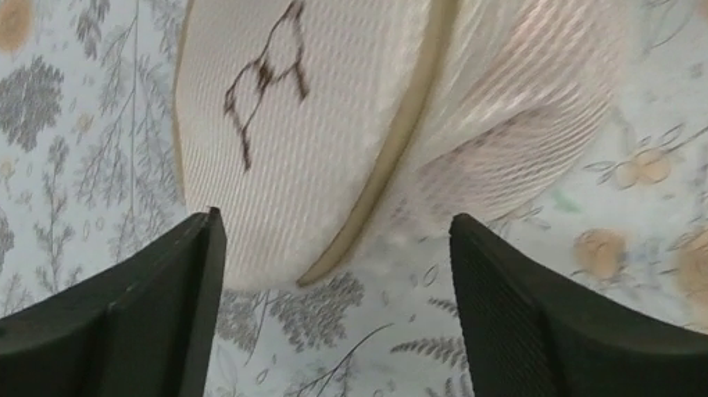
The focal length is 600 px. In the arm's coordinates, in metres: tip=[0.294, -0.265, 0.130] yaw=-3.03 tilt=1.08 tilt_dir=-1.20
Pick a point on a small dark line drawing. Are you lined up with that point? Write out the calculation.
Small dark line drawing: pixel (270, 78)
Spot straight below the gripper: (354, 221)
Gap right in the picture ≈ -0.033 m
Gap up in the picture ≈ 0.045 m
Picture right, in the arm's axes = (cos(yaw), sin(yaw)) = (cos(-3.03), sin(-3.03)) = (-0.994, -0.111)
Picture up, in the arm's axes = (-sin(yaw), cos(yaw)) = (0.111, -0.994)
Move = gap right × picture right + gap up × picture up = -0.033 × (-0.994, -0.111) + 0.045 × (0.111, -0.994) = (0.038, -0.041) m
New position = tip + move = (0.294, -0.265) + (0.038, -0.041) = (0.332, -0.306) m
Distance to move = √(0.038² + (-0.041)²) = 0.056 m
Lined up (within 0.02 m)? 0.056 ≥ 0.02, so no
